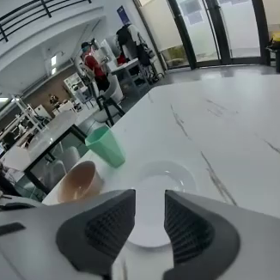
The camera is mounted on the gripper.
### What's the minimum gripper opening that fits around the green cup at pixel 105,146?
2.1 inches

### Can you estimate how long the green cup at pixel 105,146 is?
4.1 inches

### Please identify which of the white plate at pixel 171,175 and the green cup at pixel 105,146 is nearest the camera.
The white plate

